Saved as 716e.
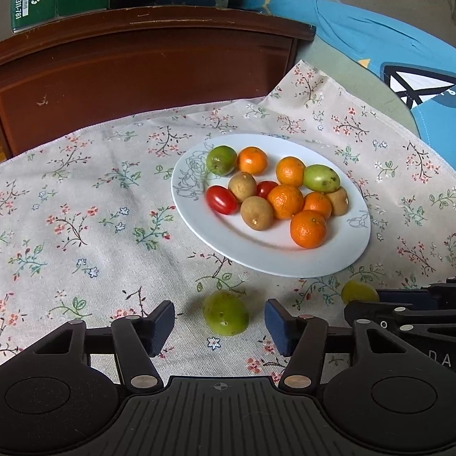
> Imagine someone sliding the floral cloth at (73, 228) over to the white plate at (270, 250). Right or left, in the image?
right
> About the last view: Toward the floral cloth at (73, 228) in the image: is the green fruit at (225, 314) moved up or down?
up
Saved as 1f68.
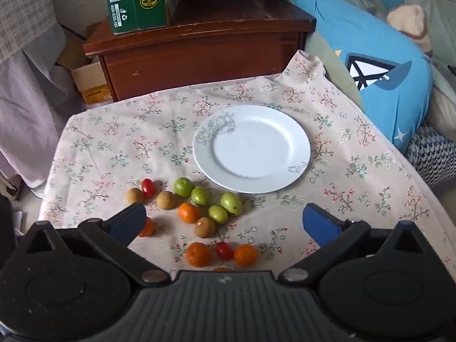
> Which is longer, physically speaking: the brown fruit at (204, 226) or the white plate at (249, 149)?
the white plate
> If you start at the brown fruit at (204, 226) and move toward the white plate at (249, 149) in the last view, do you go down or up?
up
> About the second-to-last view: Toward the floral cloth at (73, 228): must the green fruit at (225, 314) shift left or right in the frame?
left
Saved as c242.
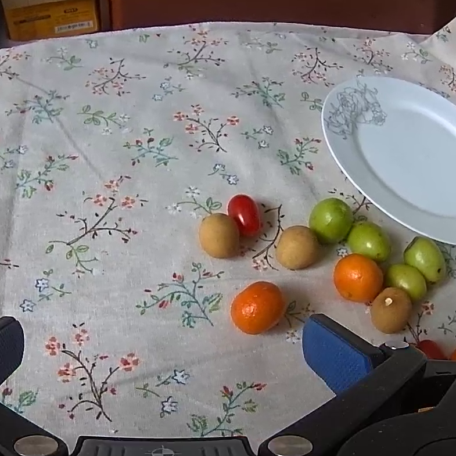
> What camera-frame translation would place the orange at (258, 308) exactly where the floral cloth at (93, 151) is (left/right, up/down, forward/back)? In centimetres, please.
left 10.7 centimeters, up 10.2 centimeters, forward 10.5 centimeters
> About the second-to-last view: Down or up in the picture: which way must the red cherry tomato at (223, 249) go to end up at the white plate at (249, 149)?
up
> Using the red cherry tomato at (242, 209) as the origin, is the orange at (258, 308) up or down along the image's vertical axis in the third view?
down
